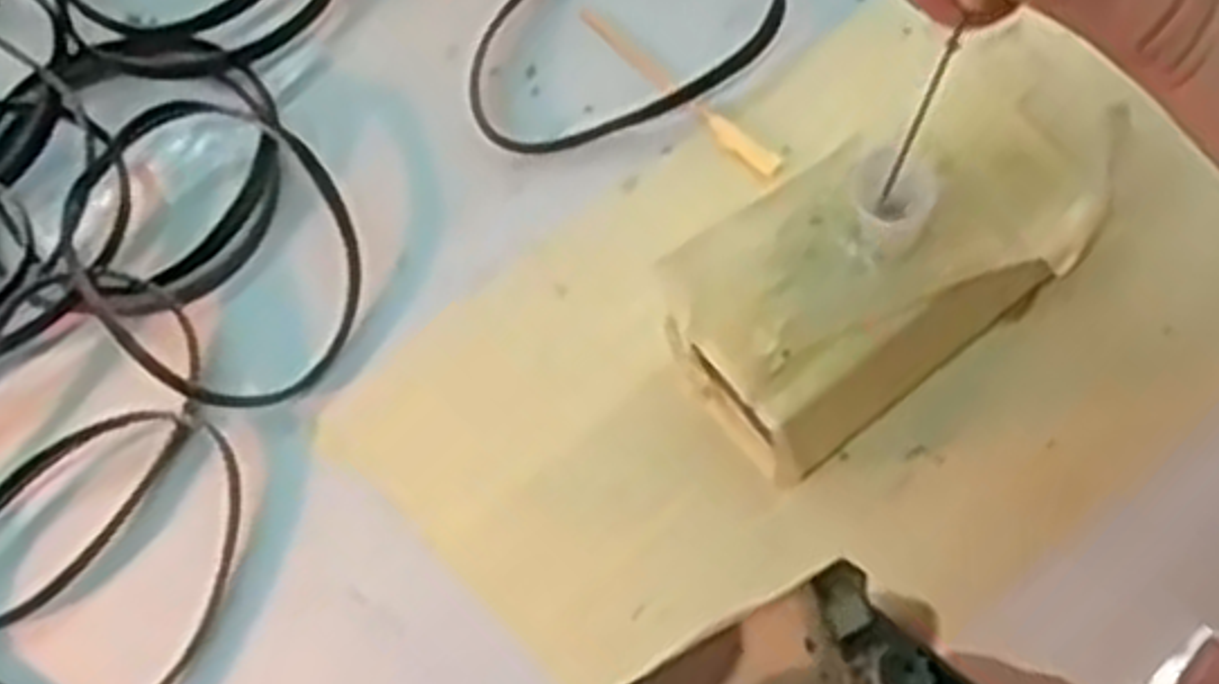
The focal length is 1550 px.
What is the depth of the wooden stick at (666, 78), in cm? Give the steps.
Edges: (580, 15), (779, 175)
Physical size ≈ 5.3 cm
Size in the image = √((779 − 580)² + (175 − 15)²) = 255 px
Distance from the camera = focal length × physical size / size in the image = 1550 × 5.3 / 255 = 32.2 cm
